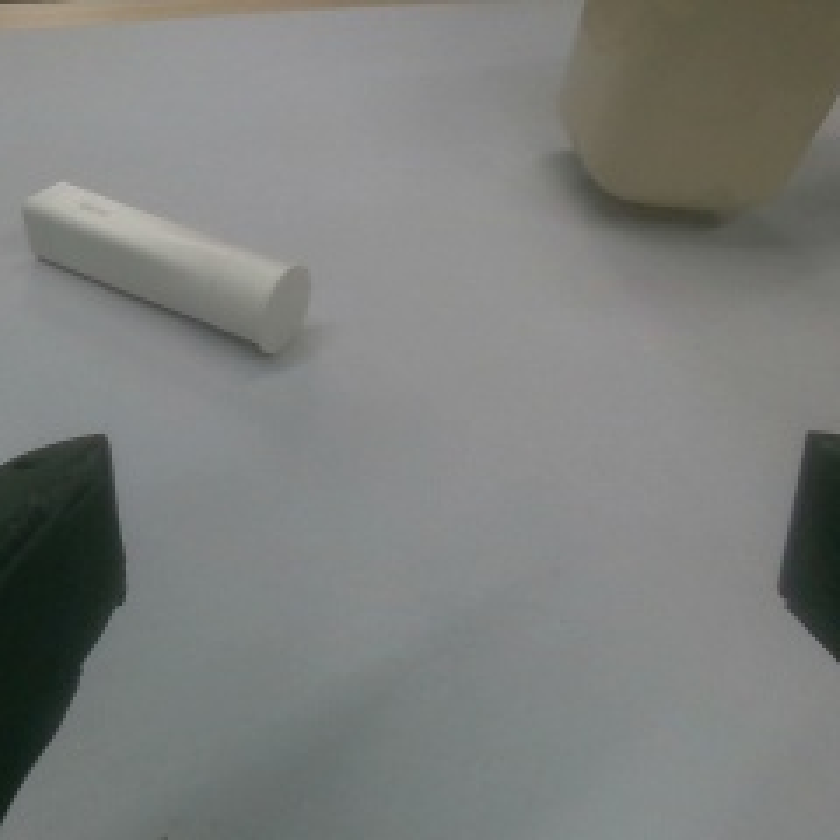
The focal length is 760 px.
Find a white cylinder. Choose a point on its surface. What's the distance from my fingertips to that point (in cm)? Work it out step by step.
Where the fingertips would meet: pixel (448, 463), depth ≈ 11.2 cm
White cylinder: pixel (194, 274), depth ≈ 20.9 cm
Forward = object depth - fingertip depth = 20.9 - 11.2 = 9.7 cm
Right of the fingertips ≈ -6.1 cm
Down from the fingertips ≈ -4.6 cm
Total distance = sqrt(forward^2 + right^2 + down^2) = sqrt(9.7^2 + (-6.1)^2 + (-4.6)^2) = 12.3 cm
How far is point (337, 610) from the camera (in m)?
0.163
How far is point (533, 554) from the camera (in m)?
0.180
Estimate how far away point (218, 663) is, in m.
0.151
